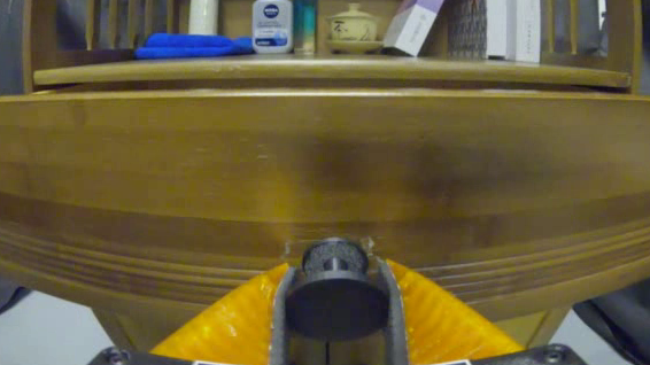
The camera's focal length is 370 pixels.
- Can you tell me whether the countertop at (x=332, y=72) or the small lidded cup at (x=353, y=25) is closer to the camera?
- the countertop
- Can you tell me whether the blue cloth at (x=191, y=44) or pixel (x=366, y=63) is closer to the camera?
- pixel (x=366, y=63)
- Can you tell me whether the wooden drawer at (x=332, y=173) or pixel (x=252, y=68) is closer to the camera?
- the wooden drawer at (x=332, y=173)
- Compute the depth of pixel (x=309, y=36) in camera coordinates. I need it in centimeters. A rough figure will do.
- 52 cm
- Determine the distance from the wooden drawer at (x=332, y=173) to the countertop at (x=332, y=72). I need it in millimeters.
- 120 mm
